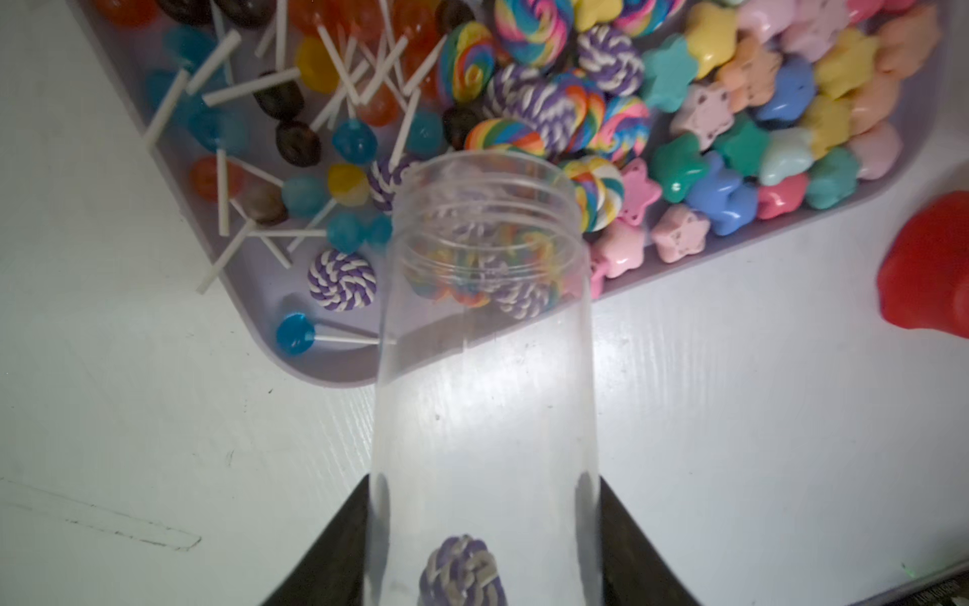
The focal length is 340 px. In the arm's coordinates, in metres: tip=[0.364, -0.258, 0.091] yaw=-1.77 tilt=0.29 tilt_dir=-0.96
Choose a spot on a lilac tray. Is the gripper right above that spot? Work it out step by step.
Lilac tray: at (267, 291)
Where the gripper would land: (453, 371)
Offset right in the picture ≈ -0.076 m
Offset up in the picture ≈ 0.042 m
Picture right, in the arm's axes = (cos(yaw), sin(yaw)) = (cos(-1.77), sin(-1.77)) = (-0.198, -0.980)
Picture up, in the arm's axes = (-sin(yaw), cos(yaw)) = (0.980, -0.198)
Move = offset right × picture right + offset up × picture up = -0.076 × (-0.198, -0.980) + 0.042 × (0.980, -0.198) = (0.056, 0.066) m
New position = tip + move = (0.364, -0.258) + (0.056, 0.066) = (0.420, -0.192) m
Length of the move = √(0.056² + 0.066²) = 0.087 m
Lined up (within 0.02 m)? 0.087 ≥ 0.02, so no
